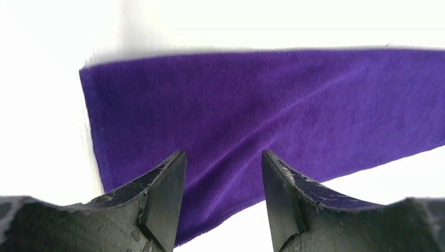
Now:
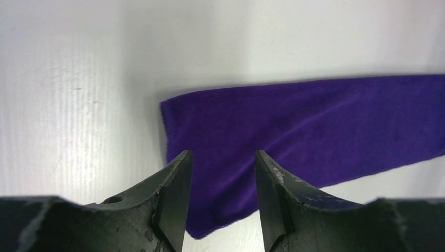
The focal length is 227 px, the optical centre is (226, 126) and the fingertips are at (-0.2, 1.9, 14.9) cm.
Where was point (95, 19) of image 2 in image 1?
out of view
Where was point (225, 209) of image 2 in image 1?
[188, 220]
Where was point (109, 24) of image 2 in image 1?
out of view
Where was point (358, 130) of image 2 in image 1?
[358, 117]
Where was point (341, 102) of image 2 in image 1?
[339, 77]
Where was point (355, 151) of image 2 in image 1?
[352, 141]
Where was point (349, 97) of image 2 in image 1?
[349, 72]
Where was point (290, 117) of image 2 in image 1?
[277, 98]
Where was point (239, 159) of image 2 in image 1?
[206, 155]
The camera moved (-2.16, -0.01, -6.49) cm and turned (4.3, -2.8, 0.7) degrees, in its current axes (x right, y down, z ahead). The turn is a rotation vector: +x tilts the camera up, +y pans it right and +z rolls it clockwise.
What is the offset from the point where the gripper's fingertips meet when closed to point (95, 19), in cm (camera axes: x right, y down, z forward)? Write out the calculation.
Same point in image 1: out of view, so can't triangulate
Depth ~ 16.7 cm
Right of the camera = (x - centre x) * depth / focal length = (95 - 226) * 16.7 / 227 = -9.6 cm
Down from the camera = (y - centre y) * depth / focal length = (19 - 126) * 16.7 / 227 = -7.9 cm
Offset = (right, down, depth) - fingertips = (-9.6, -7.9, 16.7) - (-0.2, 1.9, 14.9) = (-9.4, -9.8, 1.8) cm
Between the fingers? no
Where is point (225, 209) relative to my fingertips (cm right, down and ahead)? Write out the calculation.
Same point in image 1: (188, 220)
Lens distortion: small
Corrected for the turn = (188, 220) rotated by (-4.3, 2.8, -0.7) degrees = (199, 240)
Parallax in y = 240 - 209 = 31 px
Pixels from centre = 240 - 126 = 114 px
Depth = (focal length * move down - pixels from centre * move ahead) / parallax = (227 * (-0.01) - 114 * (-6.49)) / 31 = (-2.27 - (-739.86)) / 31 = 737.59 / 31 = 23.8 cm
Right of the camera = (x - centre x) * depth / focal length = (225 - 226) * 23.8 / 227 = -0.1 cm
Down from the camera = (y - centre y) * depth / focal length = (209 - 126) * 23.8 / 227 = 8.7 cm
Offset = (right, down, depth) - fingertips = (-0.1, 8.7, 23.8) - (-0.2, 1.9, 14.9) = (0.1, 6.8, 8.9) cm
Between the fingers? no
